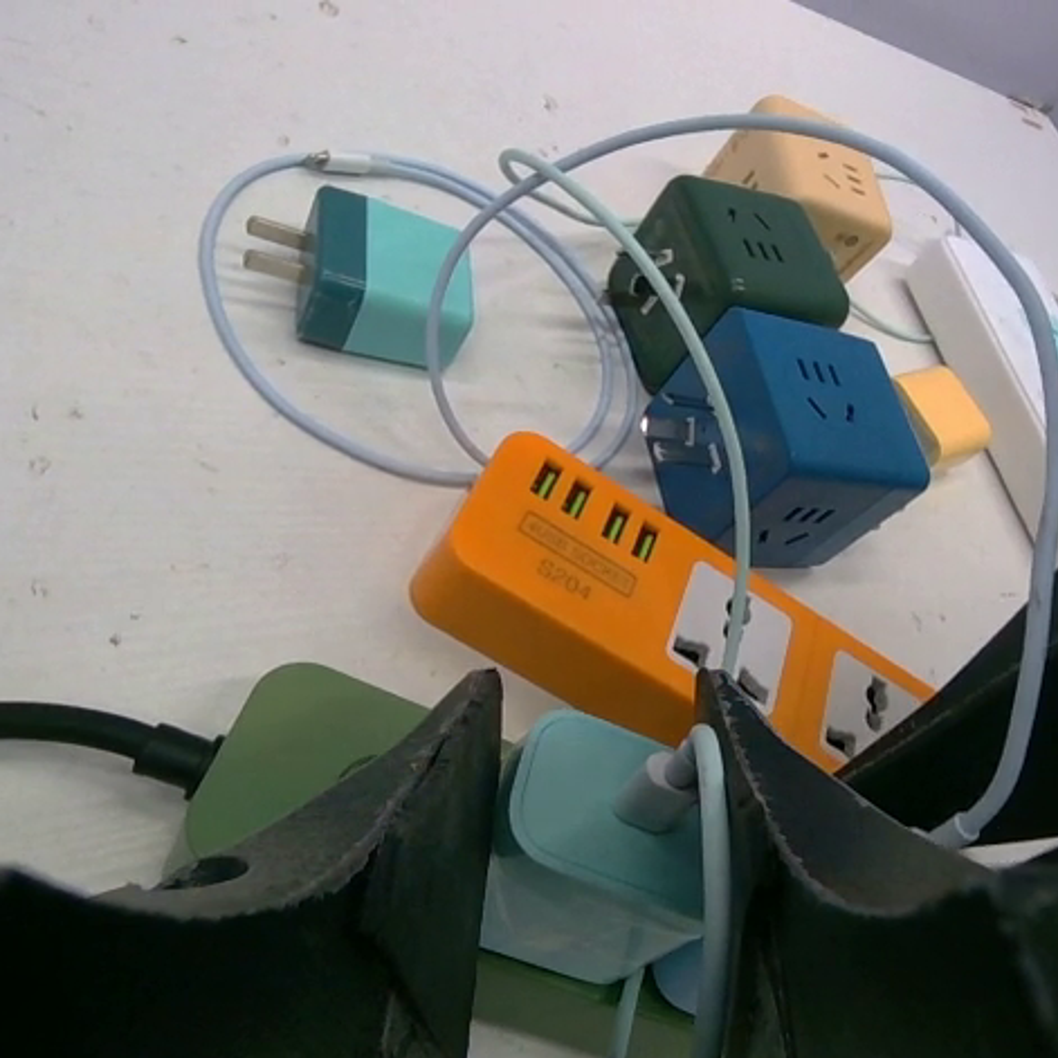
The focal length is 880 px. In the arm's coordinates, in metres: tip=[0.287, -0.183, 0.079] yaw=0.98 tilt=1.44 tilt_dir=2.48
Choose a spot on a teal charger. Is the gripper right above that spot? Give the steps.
Teal charger: pixel (589, 897)
Where the gripper would land: (460, 809)
Offset right in the picture ≈ -0.002 m
Offset up in the picture ≈ -0.034 m
Picture right, in the arm's axes = (cos(yaw), sin(yaw)) = (cos(0.98), sin(0.98)) = (0.557, 0.830)
Picture up, in the arm's axes = (-sin(yaw), cos(yaw)) = (-0.830, 0.557)
Move = offset right × picture right + offset up × picture up = -0.002 × (0.557, 0.830) + (-0.034) × (-0.830, 0.557) = (0.027, -0.021) m
Goal = tip + move = (0.287, -0.183) + (0.027, -0.021) = (0.314, -0.204) m
Distance to move = √(0.027² + (-0.021)²) = 0.034 m
Lined up (within 0.02 m)? 0.034 ≥ 0.02, so no
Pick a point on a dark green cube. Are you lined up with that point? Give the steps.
Dark green cube: pixel (731, 245)
Where the gripper would land: (460, 809)
Offset right in the picture ≈ 0.051 m
Offset up in the picture ≈ 0.170 m
Picture right, in the arm's axes = (cos(yaw), sin(yaw)) = (cos(0.98), sin(0.98)) = (0.557, 0.830)
Picture up, in the arm's axes = (-sin(yaw), cos(yaw)) = (-0.830, 0.557)
Move = offset right × picture right + offset up × picture up = 0.051 × (0.557, 0.830) + 0.170 × (-0.830, 0.557) = (-0.113, 0.137) m
Goal = tip + move = (0.287, -0.183) + (-0.113, 0.137) = (0.174, -0.046) m
Distance to move = √((-0.113)² + 0.137²) = 0.178 m
Lined up (within 0.02 m)? 0.178 ≥ 0.02, so no
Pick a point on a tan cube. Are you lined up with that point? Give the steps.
Tan cube: pixel (825, 178)
Where the gripper would land: (460, 809)
Offset right in the picture ≈ 0.098 m
Offset up in the picture ≈ 0.239 m
Picture right, in the arm's axes = (cos(yaw), sin(yaw)) = (cos(0.98), sin(0.98)) = (0.557, 0.830)
Picture up, in the arm's axes = (-sin(yaw), cos(yaw)) = (-0.830, 0.557)
Move = offset right × picture right + offset up × picture up = 0.098 × (0.557, 0.830) + 0.239 × (-0.830, 0.557) = (-0.144, 0.214) m
Goal = tip + move = (0.287, -0.183) + (-0.144, 0.214) = (0.143, 0.031) m
Distance to move = √((-0.144)² + 0.214²) = 0.258 m
Lined up (within 0.02 m)? 0.258 ≥ 0.02, so no
